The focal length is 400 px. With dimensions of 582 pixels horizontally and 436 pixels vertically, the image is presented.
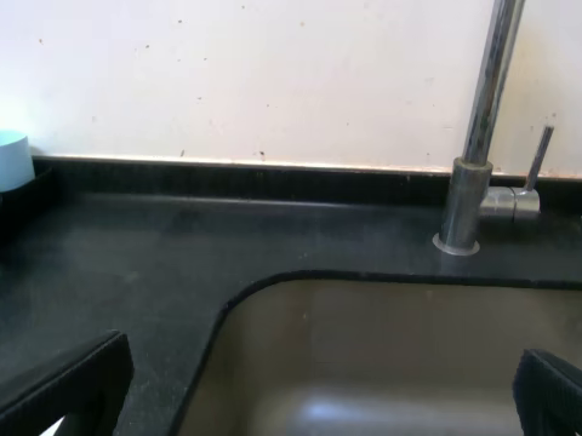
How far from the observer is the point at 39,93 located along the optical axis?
1.591 ft

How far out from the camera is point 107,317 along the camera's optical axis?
331 millimetres

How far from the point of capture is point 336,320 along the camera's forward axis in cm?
36.1

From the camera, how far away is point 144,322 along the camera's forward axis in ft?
1.065

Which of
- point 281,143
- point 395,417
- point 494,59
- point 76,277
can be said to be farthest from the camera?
point 281,143

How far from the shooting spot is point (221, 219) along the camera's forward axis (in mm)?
465

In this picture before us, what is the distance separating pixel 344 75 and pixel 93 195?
1.125 feet

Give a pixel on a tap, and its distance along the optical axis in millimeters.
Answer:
(478,144), 350 millimeters

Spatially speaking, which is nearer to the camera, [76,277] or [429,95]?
[76,277]

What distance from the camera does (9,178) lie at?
0.453 m

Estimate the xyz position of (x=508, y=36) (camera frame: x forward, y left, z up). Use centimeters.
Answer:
(31.1, -17.8, 14.9)

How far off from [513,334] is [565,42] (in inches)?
12.28

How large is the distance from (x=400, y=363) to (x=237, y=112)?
32.3cm

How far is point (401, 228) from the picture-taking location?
0.438m

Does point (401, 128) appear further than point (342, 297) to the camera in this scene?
Yes

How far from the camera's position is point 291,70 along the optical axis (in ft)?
1.443

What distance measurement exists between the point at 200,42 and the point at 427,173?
295 mm

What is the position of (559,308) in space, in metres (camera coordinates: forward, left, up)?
(0.353, -0.254, -0.085)
